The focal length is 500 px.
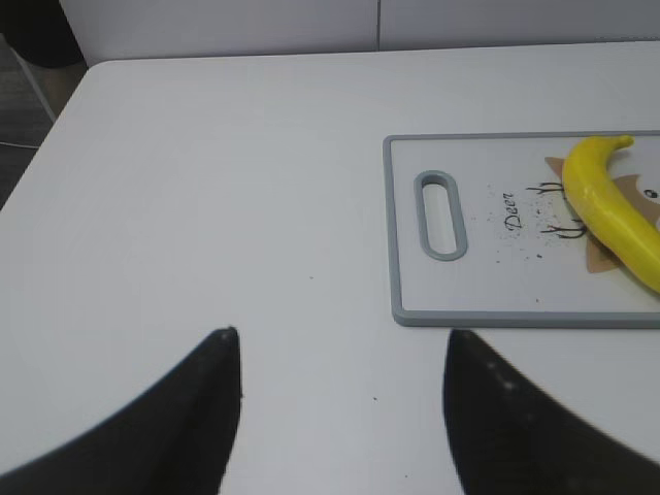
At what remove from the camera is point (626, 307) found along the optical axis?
397 mm

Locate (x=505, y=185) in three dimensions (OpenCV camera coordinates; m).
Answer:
(0.168, -0.045, 0.493)

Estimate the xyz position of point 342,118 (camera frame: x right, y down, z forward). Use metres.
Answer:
(0.012, -0.131, 0.582)

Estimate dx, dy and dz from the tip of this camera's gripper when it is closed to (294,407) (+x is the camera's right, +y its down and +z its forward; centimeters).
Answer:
(-2.9, 9.2, 23.9)

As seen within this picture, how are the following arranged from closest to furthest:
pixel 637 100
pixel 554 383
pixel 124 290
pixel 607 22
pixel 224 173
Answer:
pixel 554 383 < pixel 124 290 < pixel 224 173 < pixel 637 100 < pixel 607 22

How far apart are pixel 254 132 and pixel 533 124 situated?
30.9 centimetres

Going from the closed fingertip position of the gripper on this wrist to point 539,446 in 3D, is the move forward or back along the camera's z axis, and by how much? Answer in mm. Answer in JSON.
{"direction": "back", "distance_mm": 45}

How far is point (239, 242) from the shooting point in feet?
1.520

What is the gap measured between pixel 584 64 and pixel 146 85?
546 millimetres

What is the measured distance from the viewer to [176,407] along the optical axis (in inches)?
3.39

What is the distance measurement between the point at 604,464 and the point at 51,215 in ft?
1.751

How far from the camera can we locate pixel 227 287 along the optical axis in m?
0.431

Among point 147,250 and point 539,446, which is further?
point 147,250

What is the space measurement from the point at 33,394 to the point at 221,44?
18.85 inches

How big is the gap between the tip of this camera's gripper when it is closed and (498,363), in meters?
0.037

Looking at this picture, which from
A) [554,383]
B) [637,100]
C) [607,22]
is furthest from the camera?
[607,22]

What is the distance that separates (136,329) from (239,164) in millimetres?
206

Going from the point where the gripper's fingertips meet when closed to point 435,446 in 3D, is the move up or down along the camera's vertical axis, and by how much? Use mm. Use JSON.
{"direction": "down", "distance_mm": 110}

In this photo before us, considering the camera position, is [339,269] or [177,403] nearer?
[177,403]

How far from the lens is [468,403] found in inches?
4.29

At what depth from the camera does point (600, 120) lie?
0.556 meters

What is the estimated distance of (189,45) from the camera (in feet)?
2.214

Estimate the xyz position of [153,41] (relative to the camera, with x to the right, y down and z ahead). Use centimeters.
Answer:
(-23.6, -24.9, 67.0)

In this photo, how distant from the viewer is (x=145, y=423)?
7.8 cm

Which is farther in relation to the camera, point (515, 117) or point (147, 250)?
point (515, 117)

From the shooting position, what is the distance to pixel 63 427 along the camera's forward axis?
35.7 centimetres

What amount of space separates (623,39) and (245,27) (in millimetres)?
491
